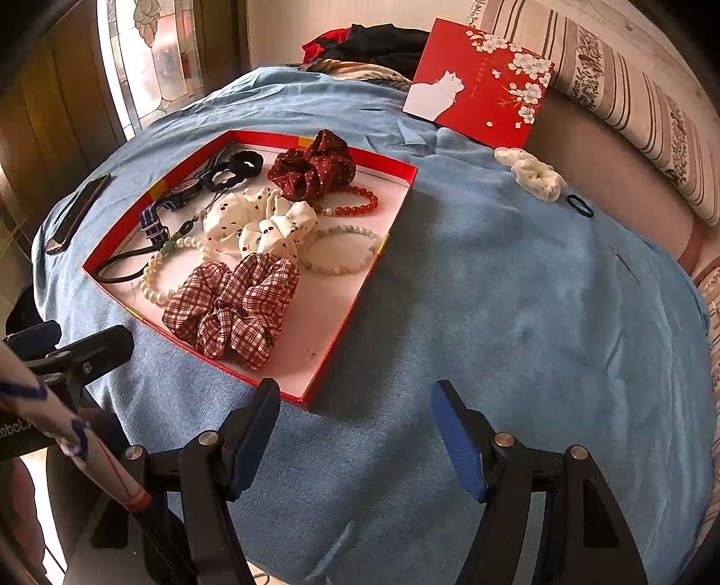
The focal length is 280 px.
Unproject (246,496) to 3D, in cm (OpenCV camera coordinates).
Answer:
(-6.7, 11.3, 13.1)

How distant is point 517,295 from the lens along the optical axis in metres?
0.226

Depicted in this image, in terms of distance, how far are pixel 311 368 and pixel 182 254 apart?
157 mm

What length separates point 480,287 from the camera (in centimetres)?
22.5

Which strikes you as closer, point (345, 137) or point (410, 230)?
point (410, 230)

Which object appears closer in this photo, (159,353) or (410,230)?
(159,353)

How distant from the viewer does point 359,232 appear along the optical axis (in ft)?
0.774

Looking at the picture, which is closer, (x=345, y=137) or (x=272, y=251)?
(x=272, y=251)

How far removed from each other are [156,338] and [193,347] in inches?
1.83

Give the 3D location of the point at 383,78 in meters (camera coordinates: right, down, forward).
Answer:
(0.063, -0.529, 0.462)

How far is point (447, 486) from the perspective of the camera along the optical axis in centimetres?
14.1

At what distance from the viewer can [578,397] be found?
177mm

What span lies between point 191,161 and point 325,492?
0.366m

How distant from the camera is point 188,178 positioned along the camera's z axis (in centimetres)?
26.3

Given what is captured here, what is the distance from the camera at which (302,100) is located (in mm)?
434

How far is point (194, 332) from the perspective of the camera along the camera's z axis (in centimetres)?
15.7

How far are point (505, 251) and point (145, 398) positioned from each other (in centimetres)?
34.8
